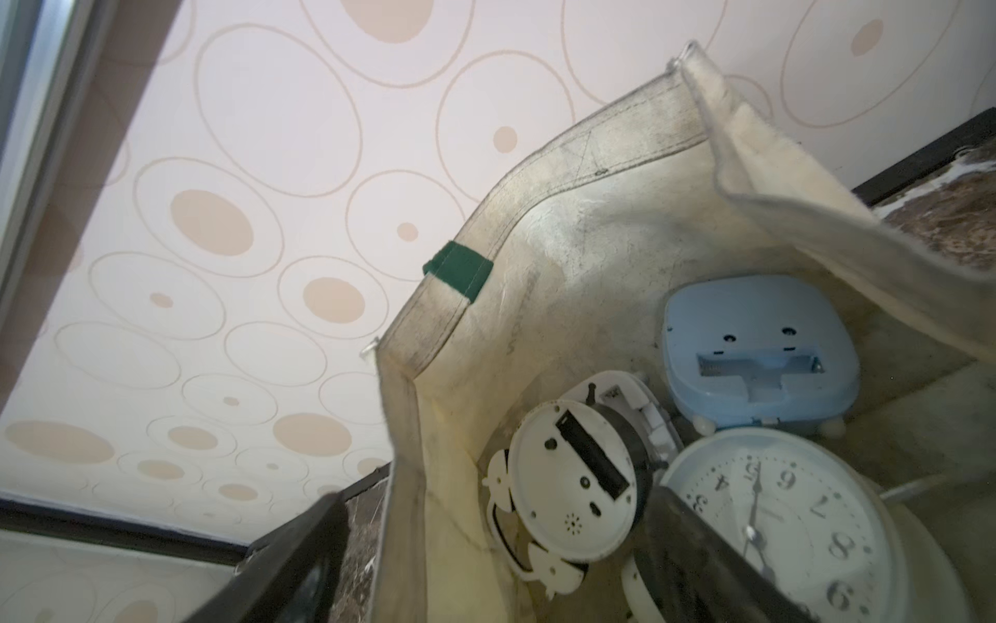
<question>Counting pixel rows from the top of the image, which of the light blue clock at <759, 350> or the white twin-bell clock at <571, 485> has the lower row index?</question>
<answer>The light blue clock.</answer>
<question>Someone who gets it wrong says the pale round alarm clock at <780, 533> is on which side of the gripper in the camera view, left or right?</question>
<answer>Left.</answer>
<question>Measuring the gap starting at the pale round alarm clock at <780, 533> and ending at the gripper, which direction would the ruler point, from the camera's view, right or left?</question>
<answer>Left.</answer>
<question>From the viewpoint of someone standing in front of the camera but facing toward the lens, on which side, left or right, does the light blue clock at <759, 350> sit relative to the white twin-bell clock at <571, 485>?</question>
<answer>Left.</answer>
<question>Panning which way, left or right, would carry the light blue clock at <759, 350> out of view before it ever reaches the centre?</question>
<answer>Left.</answer>
